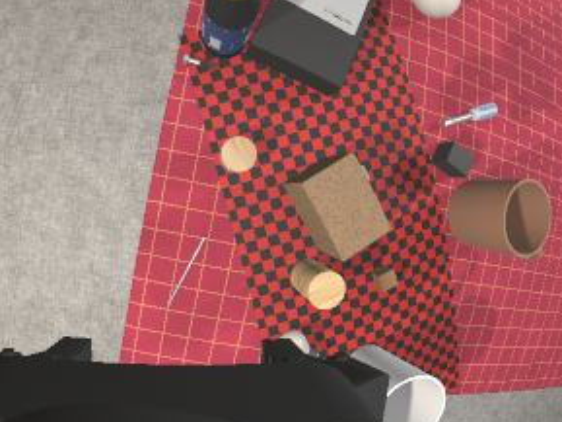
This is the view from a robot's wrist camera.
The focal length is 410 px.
1. Who's farther from the camera here, the box located at x=337, y=205 or the spot at pixel x=446, y=329?
the spot at pixel x=446, y=329
2. how much further back is the spot at pixel x=49, y=259 compared to the cube located at x=384, y=279
547 millimeters
3. Judging from the image, how far is the box located at x=337, y=205 from the cylinder located at x=317, y=284?
74 millimeters
4. The bottle located at x=230, y=8 and the cup located at x=407, y=401: which of them is farther from the lens?
the cup
5. Please tell me the depth of the spot at pixel x=366, y=207 as seen from the camera.
359 millimeters
